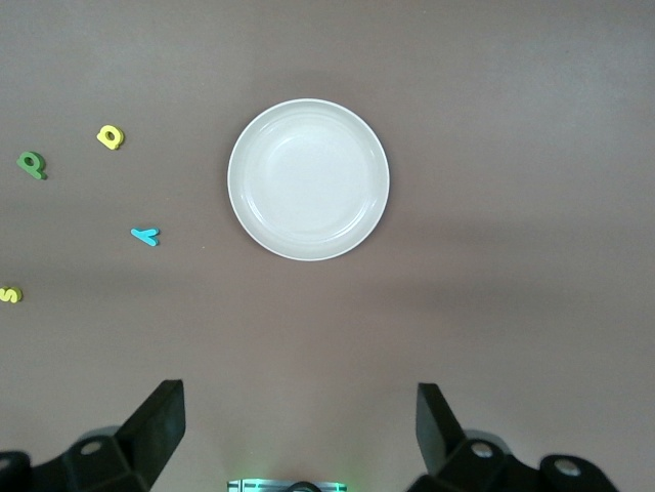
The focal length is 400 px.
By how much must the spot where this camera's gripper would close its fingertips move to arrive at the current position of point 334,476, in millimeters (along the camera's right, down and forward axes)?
(18, 318, 487)

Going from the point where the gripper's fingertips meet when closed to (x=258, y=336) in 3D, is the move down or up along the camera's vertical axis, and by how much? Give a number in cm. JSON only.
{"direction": "down", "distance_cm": 6.8}

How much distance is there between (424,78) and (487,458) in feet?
1.521

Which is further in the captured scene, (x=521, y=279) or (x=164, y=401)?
(x=521, y=279)

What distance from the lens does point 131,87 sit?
1.546ft

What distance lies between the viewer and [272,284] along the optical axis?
548 millimetres

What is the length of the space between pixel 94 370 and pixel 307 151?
44.9cm

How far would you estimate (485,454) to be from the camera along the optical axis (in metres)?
0.101

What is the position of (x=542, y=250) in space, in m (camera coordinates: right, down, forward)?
(0.294, 0.004, 0.544)

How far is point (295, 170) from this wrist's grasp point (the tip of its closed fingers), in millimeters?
371

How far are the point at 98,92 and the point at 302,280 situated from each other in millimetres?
342

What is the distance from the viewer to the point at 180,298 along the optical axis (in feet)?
1.808

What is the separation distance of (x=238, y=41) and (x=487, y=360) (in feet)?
1.805

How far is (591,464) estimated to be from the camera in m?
0.097

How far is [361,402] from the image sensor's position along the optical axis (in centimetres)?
60.9

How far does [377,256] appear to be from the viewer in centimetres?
54.0

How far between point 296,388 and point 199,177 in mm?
338

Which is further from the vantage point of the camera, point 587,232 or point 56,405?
point 56,405

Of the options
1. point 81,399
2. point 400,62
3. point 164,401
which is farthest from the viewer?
point 81,399

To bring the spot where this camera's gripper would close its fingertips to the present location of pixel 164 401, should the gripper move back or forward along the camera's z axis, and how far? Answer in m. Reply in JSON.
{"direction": "back", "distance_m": 0.032}

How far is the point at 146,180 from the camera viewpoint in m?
0.503

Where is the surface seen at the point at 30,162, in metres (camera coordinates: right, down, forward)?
(-0.376, -0.107, 0.492)

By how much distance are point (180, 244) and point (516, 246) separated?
456 mm

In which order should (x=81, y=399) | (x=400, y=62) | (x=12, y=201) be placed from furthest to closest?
1. (x=81, y=399)
2. (x=12, y=201)
3. (x=400, y=62)

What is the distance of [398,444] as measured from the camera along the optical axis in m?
0.635

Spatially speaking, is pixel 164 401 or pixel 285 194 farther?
pixel 285 194

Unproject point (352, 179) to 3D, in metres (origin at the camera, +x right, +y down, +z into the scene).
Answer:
(0.029, -0.086, 0.504)
